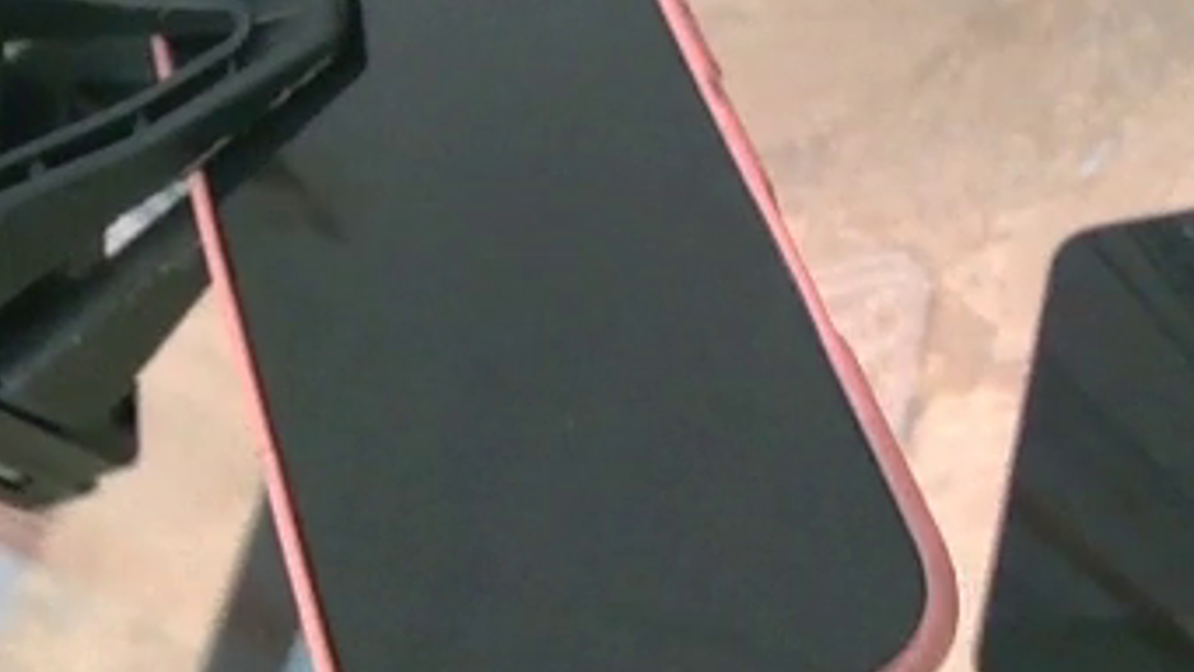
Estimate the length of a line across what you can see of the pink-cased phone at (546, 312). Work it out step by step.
Actual size ≈ 7.2 cm
Edge pixels: (263, 443), (775, 208)
Size in the image = √((775 - 263)² + (443 - 208)²) = 563 px
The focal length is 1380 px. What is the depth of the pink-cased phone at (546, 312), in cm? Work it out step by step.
Depth = focal length · actual size / size in the image = 1380 · 7.2 / 563 = 17.6 cm
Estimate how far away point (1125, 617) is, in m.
0.35
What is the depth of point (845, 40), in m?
0.56
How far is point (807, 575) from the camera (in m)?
0.15
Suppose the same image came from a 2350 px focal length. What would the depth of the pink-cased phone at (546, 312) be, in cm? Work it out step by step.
Depth = focal length · actual size / size in the image = 2350 · 7.2 / 563 = 30.1 cm
